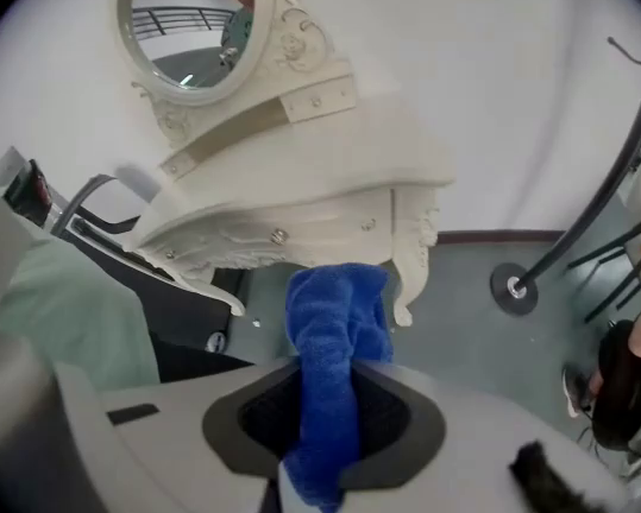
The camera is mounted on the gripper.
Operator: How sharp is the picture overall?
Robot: The picture is somewhat soft and blurry, especially near the edges.
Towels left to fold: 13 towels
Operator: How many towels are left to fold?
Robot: There are 13 towels left to fold.
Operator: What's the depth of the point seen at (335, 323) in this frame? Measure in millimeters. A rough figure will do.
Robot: 99
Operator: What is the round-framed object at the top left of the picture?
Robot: A mirror
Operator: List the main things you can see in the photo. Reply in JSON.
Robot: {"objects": ["blue cloth", "gripper", "white dressing table", "oval mirror", "black stand with a round base", "person's foot in a shoe", "green fabric", "wall", "floor"]}
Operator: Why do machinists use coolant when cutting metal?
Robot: Coolant carries away heat and reduces friction, which helps the cutting tool last longer.
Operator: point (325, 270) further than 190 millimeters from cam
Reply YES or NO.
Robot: NO
